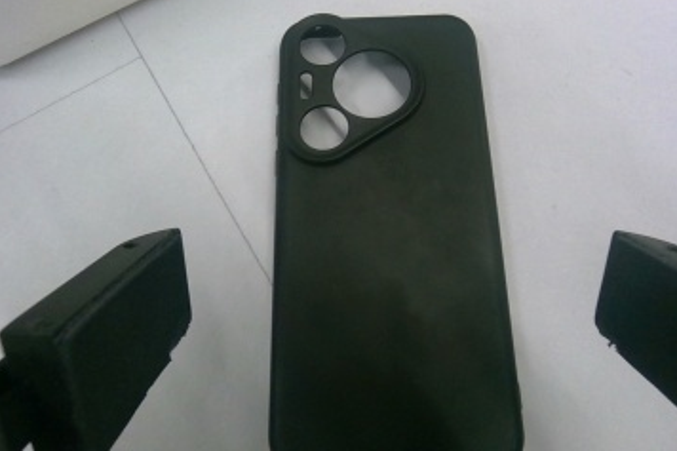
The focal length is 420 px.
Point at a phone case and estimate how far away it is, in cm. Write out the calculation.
Pixel: (388, 259)
Edge pixels: (274, 232), (499, 232)
Size in the image = 499 - 274 = 225 px
True size ~ 7.7 cm
Depth = focal length * true size / size in the image = 420 * 7.7 / 225 = 14.4 cm
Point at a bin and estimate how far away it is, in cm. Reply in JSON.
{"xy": [16, 23], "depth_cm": 15.7}
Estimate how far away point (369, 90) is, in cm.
16.5
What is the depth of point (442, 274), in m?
0.138
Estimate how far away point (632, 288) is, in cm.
8.3
